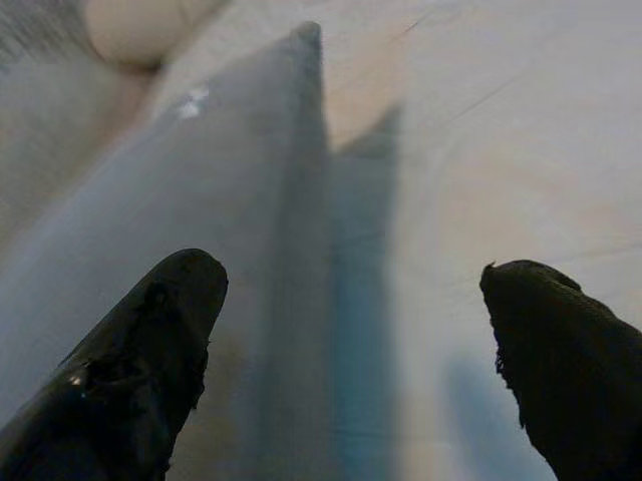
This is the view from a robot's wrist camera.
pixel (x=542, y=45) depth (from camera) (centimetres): 24.5
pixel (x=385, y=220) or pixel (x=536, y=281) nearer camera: pixel (x=536, y=281)
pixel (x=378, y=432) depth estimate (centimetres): 18.9
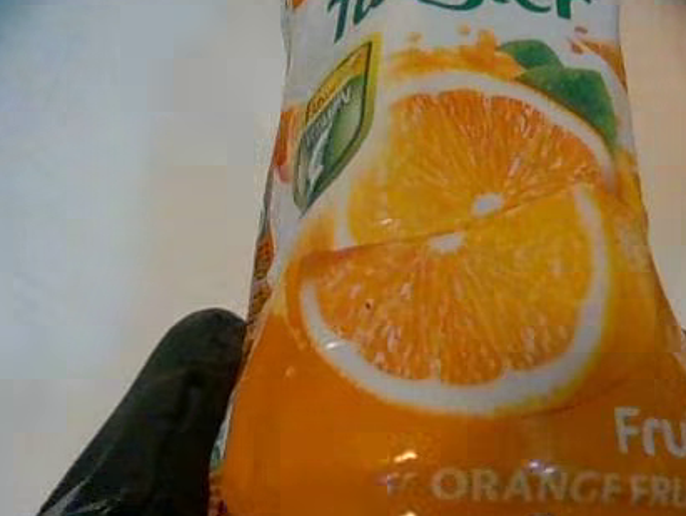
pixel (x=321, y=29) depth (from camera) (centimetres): 9.1
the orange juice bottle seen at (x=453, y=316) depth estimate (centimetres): 6.1
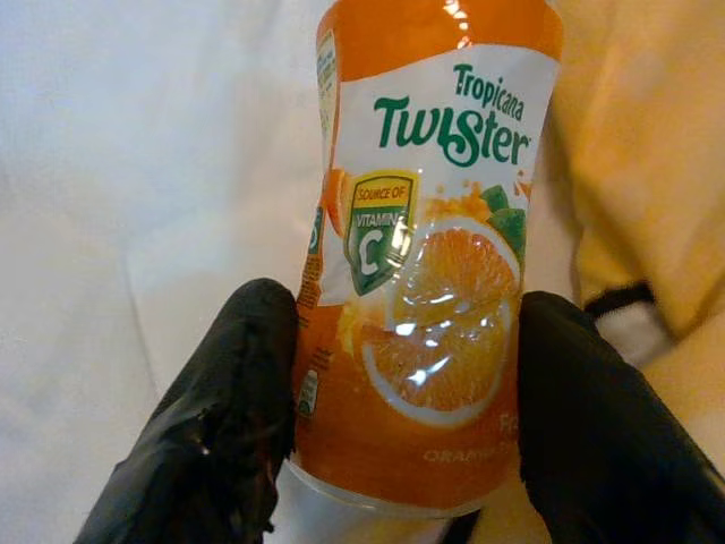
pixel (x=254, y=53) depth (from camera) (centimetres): 13.9
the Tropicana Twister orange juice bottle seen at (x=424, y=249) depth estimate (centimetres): 7.6
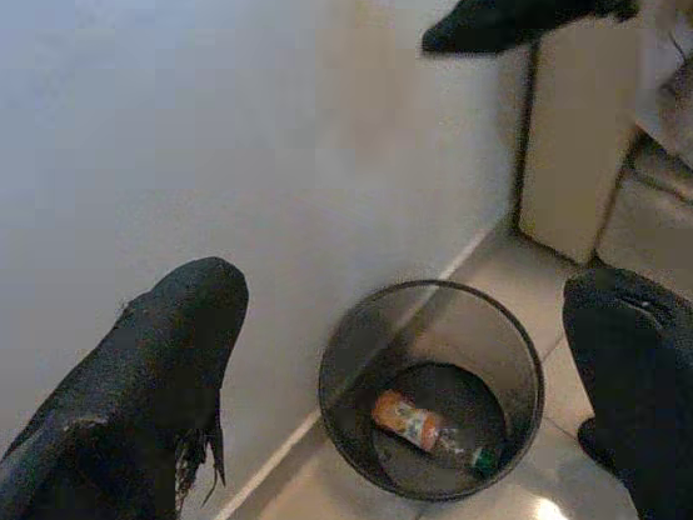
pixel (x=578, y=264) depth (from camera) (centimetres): 90.0
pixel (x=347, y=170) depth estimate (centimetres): 48.2
